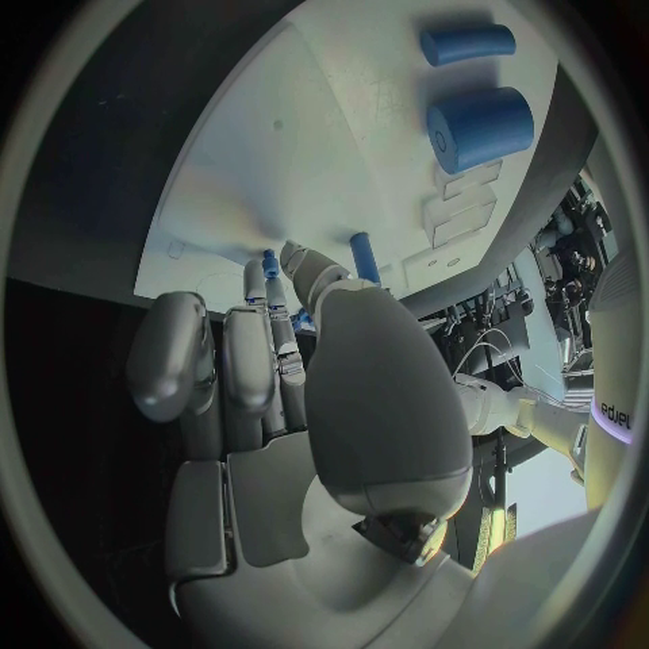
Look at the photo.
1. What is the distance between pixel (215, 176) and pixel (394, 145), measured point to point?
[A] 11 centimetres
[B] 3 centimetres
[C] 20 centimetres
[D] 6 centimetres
A
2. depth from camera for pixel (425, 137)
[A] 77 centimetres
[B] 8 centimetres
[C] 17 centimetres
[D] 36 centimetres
B
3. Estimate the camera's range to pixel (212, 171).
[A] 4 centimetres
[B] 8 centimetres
B
